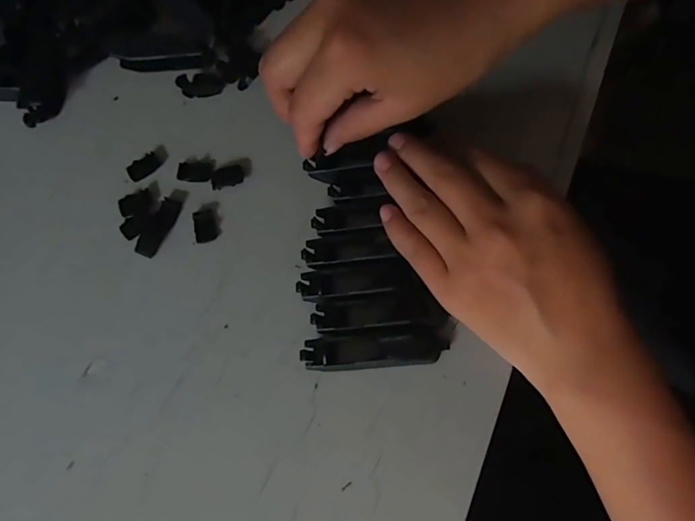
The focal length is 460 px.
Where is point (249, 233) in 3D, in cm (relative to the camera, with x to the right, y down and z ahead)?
(-5.9, -1.6, 27.7)

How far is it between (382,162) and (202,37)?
0.156m

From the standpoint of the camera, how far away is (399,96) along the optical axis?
0.695 feet

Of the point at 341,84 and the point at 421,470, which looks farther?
the point at 421,470

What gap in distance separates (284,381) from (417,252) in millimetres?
100

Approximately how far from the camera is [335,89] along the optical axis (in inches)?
7.83

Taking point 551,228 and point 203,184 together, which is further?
point 203,184

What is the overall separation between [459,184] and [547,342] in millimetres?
85

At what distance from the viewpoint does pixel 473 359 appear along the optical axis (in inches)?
9.45

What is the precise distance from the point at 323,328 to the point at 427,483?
0.307 ft

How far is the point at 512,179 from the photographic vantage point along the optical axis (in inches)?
8.28

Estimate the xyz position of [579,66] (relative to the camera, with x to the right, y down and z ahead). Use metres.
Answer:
(0.145, -0.121, 0.288)

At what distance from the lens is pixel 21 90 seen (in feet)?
0.996

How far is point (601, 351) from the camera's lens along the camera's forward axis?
214 millimetres

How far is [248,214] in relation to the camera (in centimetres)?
27.9

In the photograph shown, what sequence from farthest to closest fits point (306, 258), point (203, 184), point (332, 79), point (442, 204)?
point (203, 184) → point (306, 258) → point (442, 204) → point (332, 79)

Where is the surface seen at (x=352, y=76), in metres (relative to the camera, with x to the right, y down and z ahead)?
(0.002, -0.078, 0.194)

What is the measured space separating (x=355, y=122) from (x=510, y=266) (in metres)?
0.104

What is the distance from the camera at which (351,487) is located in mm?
230

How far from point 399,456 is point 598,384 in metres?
0.103

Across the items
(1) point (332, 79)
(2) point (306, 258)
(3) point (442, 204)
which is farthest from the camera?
(2) point (306, 258)

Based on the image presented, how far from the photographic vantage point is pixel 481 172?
8.60 inches

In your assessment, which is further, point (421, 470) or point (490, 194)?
point (421, 470)
